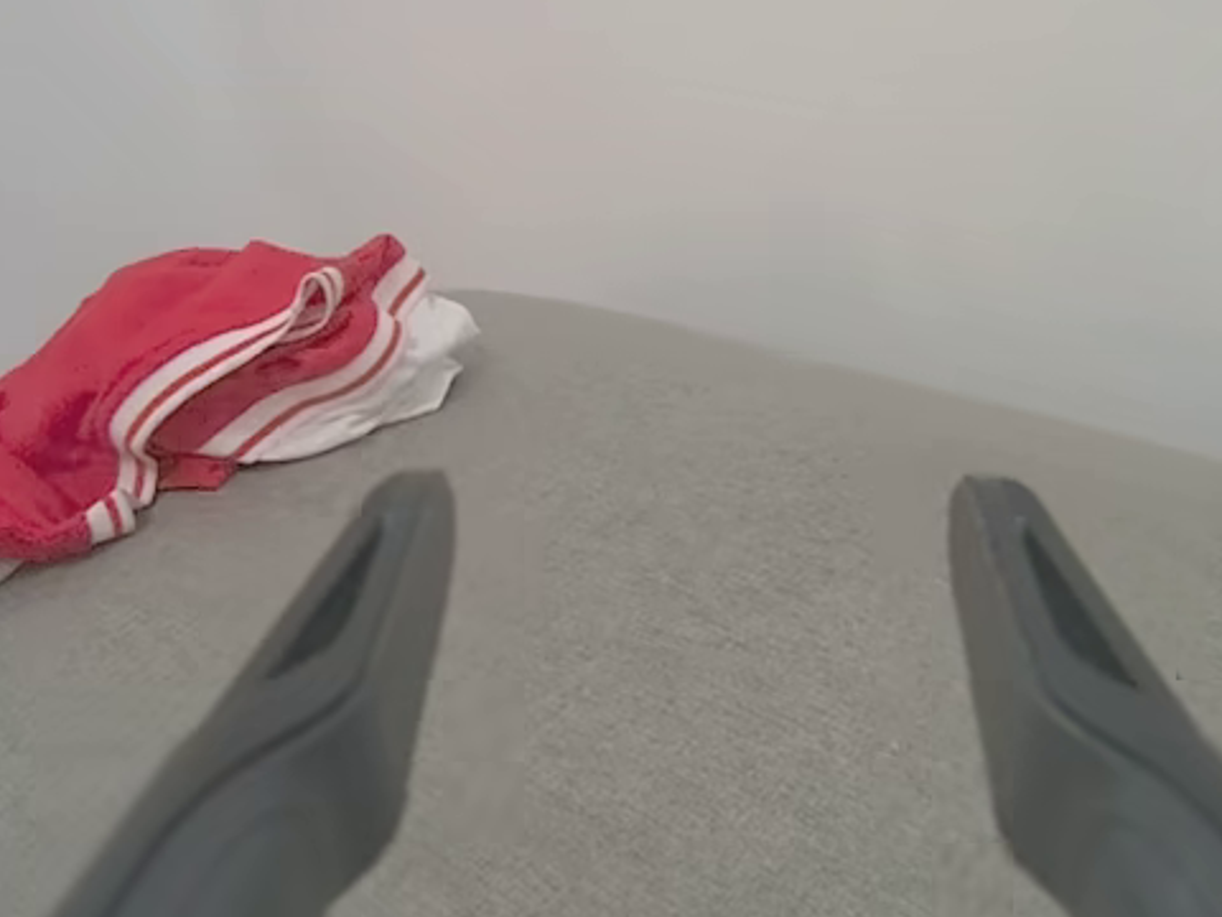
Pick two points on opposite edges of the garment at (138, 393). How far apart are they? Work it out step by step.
Physical span ≈ 8.1 cm
Endpoints: (97, 292), (177, 487)
Span in pixels = √((177 − 97)² + (487 − 292)²) = 211 px
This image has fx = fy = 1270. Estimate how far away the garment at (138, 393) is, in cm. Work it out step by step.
Depth = focal length × physical span / span in pixels = 1270 × 8.1 / 211 = 48.8 cm
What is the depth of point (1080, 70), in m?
0.560
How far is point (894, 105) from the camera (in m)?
0.627
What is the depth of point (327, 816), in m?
0.081
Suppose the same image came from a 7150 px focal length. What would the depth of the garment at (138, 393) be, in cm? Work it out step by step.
Depth = focal length × physical span / span in pixels = 7150 × 8.1 / 211 = 274.5 cm
